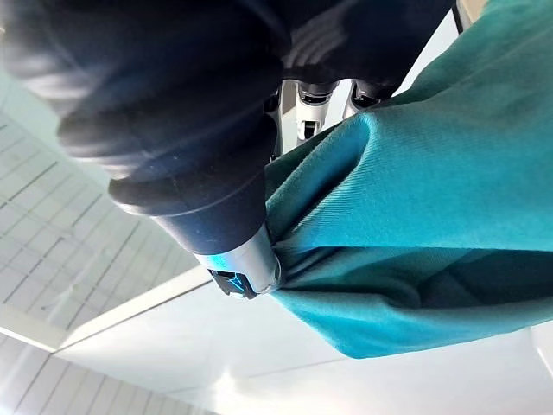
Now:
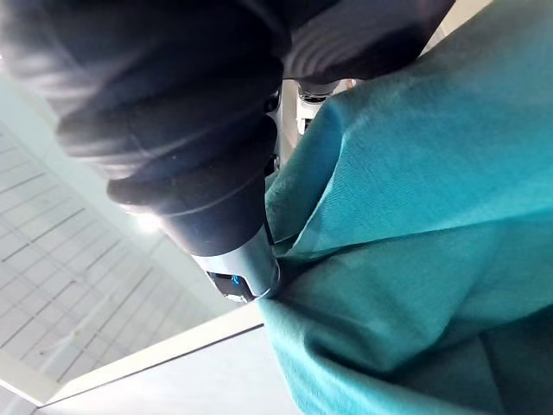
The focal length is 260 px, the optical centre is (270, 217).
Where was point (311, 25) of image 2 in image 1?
on the gripper
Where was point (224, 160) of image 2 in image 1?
on the gripper
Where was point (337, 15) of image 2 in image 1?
on the gripper
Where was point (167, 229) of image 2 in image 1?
on the gripper
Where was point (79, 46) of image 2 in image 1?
on the gripper
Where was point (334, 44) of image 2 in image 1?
on the gripper
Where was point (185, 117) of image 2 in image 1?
on the gripper
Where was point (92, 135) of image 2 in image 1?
on the gripper
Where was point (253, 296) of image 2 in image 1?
on the gripper
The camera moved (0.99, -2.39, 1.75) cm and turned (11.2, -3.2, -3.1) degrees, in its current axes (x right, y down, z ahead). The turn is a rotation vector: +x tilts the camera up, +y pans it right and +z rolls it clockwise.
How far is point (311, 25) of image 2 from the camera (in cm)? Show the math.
In image 1: it moves with the camera, so can't triangulate
Depth by eye ≈ 6.3 cm
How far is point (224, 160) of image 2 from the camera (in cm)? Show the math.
In image 1: it moves with the camera, so can't triangulate
Depth by eye ≈ 5.7 cm
